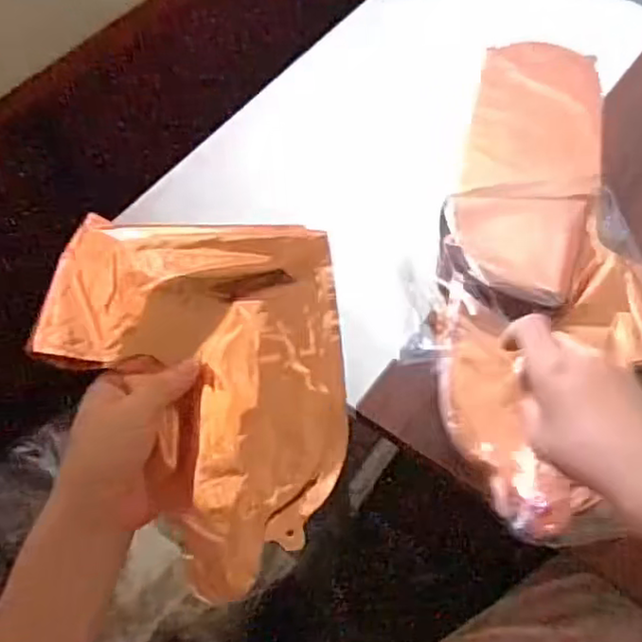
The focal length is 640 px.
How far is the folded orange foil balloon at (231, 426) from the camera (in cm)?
36.9
